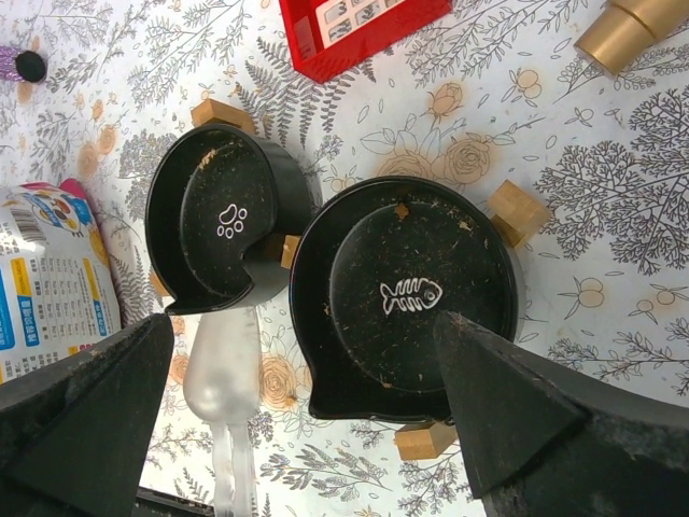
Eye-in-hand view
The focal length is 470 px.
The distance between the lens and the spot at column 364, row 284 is 11.1 inches.
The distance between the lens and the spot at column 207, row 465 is 15.2 inches.
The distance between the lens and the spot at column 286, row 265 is 11.4 inches.
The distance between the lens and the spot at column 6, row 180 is 22.8 inches.
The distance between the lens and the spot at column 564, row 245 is 10.0 inches.
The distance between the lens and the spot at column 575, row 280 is 9.8 inches.
